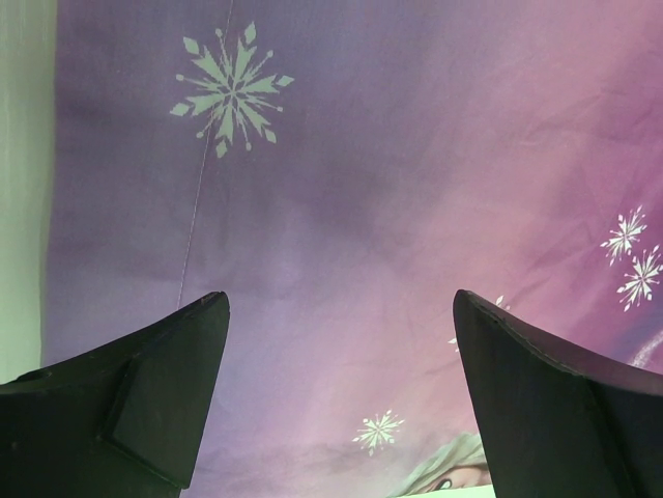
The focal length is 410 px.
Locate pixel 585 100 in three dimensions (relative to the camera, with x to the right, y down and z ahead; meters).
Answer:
(0.117, -0.070, 0.188)

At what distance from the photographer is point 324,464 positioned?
26.1 centimetres

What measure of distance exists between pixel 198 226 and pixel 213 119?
0.04 metres

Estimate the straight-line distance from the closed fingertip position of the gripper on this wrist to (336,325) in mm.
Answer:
62

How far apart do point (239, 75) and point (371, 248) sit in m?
0.09

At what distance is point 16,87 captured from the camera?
0.13 m

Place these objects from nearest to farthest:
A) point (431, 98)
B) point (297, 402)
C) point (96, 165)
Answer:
point (96, 165) → point (431, 98) → point (297, 402)

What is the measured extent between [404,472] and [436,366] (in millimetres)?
94

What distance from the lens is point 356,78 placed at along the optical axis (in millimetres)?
154

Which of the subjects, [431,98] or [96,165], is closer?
[96,165]

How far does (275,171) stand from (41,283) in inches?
3.99

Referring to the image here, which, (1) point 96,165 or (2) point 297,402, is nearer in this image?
(1) point 96,165

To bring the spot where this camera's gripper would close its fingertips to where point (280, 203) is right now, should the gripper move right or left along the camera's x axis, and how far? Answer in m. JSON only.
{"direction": "left", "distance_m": 0.024}

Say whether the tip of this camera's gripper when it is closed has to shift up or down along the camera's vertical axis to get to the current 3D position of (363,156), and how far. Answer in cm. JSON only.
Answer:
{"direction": "up", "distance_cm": 5.8}

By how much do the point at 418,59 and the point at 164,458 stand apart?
0.514 ft

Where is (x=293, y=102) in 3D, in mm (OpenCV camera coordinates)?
(-16, -55, 151)

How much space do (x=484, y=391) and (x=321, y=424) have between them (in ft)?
0.49

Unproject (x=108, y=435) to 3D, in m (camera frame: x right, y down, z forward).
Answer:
(-0.042, 0.034, 0.074)

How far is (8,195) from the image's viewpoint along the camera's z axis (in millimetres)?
141

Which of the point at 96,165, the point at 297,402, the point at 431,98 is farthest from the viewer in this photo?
the point at 297,402

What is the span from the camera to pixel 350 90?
15.5 centimetres

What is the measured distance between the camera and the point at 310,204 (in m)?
0.17

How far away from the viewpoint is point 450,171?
184mm

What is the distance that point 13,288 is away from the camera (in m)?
0.16

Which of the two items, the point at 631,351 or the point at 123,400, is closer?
the point at 123,400

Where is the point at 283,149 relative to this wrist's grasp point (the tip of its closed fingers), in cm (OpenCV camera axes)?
(-2.2, -5.8, 0.9)

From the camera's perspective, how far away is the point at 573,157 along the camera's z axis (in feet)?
0.66
